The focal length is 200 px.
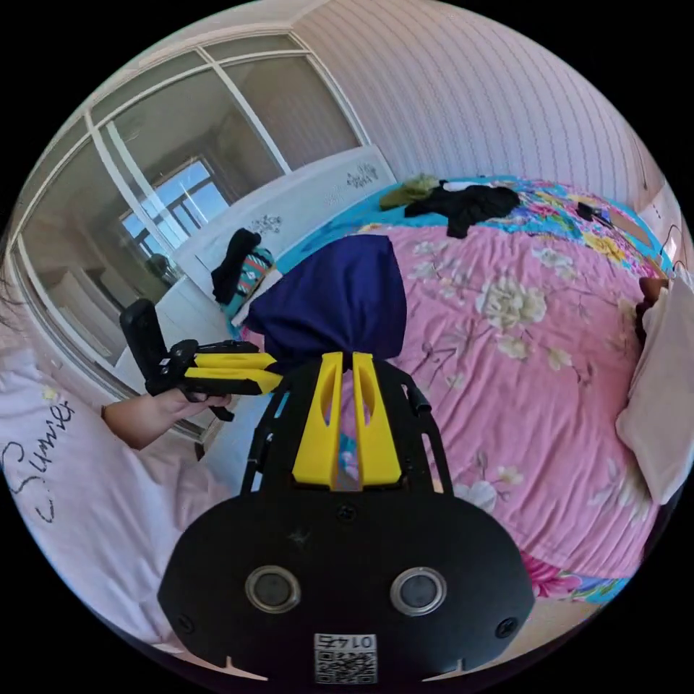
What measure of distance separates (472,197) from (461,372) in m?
1.03

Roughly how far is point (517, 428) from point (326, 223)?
68.84 inches

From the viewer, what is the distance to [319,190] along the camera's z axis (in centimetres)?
131.3

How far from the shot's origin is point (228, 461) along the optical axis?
41.8 centimetres

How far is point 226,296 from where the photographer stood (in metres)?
0.82

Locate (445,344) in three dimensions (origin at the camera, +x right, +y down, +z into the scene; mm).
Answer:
(221, -25, 429)

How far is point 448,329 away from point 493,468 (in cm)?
31.8

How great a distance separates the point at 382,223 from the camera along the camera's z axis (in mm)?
1047

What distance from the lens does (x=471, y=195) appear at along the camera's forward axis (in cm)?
76.9

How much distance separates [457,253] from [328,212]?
1285 millimetres

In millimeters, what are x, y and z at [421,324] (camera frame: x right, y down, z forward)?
(187, -79, 493)

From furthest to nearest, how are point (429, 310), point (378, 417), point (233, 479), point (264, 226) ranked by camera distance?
1. point (264, 226)
2. point (429, 310)
3. point (233, 479)
4. point (378, 417)

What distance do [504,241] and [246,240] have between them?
3.423 feet

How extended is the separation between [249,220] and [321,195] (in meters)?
0.63

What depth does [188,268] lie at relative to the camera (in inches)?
39.21

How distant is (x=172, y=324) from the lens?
1144mm

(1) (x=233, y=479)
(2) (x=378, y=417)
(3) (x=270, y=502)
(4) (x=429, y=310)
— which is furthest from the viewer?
(4) (x=429, y=310)

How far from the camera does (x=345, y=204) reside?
4.854 ft

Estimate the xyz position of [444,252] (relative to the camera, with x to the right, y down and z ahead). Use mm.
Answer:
(345, -369, 630)

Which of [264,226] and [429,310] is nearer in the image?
[429,310]

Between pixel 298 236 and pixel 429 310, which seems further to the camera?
pixel 298 236

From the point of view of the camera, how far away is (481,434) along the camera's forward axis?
28.9 centimetres

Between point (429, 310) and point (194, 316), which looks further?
point (194, 316)
